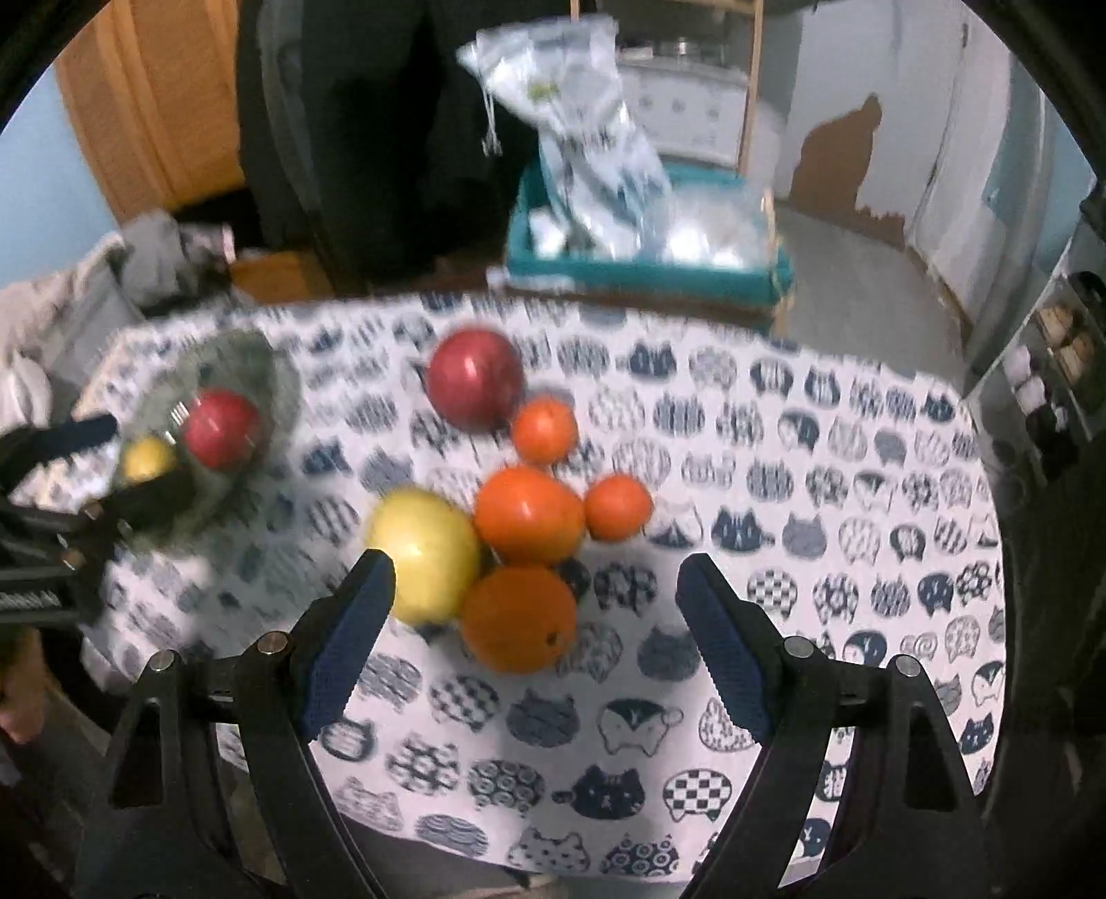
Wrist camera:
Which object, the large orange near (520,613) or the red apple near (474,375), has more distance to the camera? red apple
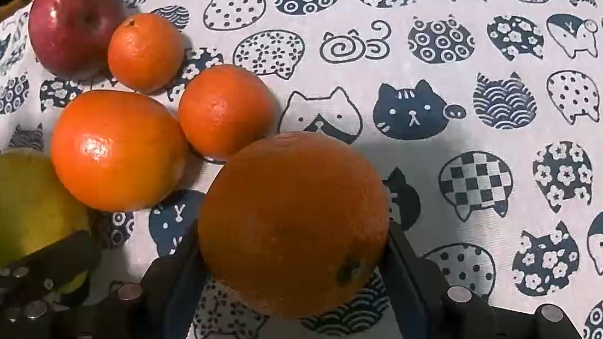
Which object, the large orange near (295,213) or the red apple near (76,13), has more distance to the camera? red apple
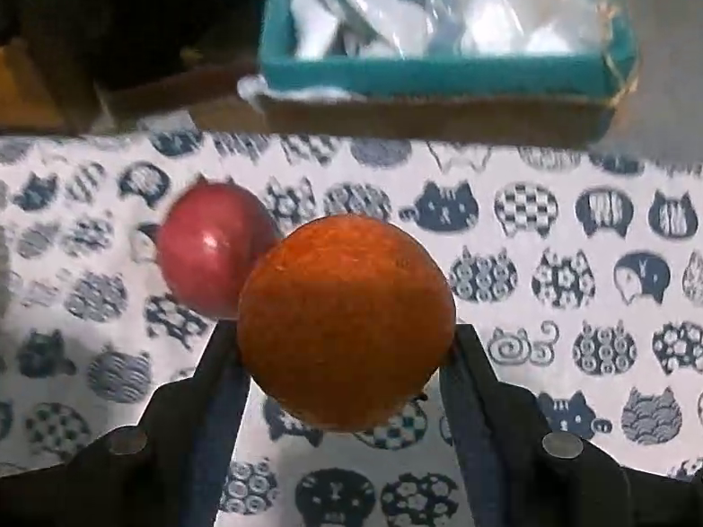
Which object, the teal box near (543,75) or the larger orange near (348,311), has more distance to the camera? teal box
